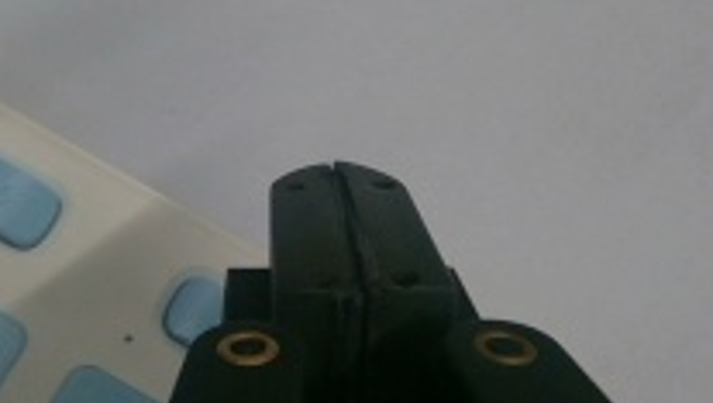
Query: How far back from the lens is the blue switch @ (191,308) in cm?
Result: ~12.3 cm
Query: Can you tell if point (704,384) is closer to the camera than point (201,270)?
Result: nope
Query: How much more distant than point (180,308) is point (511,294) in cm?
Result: ~5.3 cm
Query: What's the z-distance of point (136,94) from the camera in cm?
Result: ~16.5 cm
